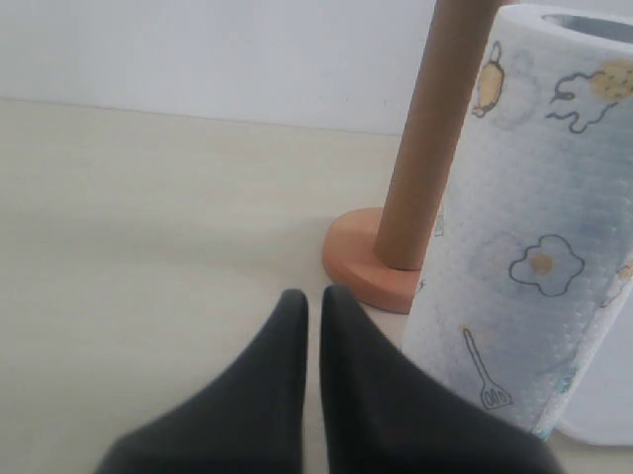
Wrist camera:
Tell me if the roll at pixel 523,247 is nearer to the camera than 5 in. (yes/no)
No.
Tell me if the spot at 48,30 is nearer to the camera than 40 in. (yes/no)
Yes.
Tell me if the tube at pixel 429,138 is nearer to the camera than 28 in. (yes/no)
Yes.
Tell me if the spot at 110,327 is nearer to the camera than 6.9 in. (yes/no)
No.
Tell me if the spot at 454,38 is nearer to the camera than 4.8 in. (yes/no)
No.
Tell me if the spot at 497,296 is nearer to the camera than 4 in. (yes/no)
No.
